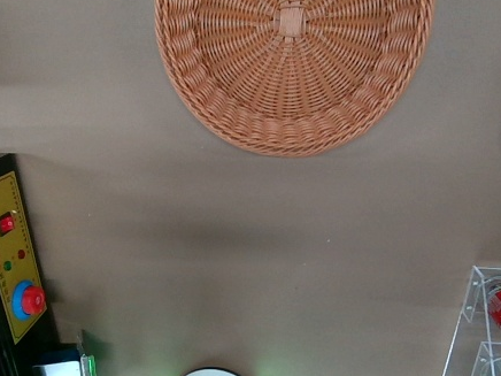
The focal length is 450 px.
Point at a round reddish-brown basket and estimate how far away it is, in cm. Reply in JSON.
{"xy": [290, 56], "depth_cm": 52.4}
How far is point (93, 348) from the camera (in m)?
0.767
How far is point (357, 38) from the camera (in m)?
0.508
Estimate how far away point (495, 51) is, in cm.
50.5
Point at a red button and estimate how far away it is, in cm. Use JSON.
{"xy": [33, 297], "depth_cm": 64.6}
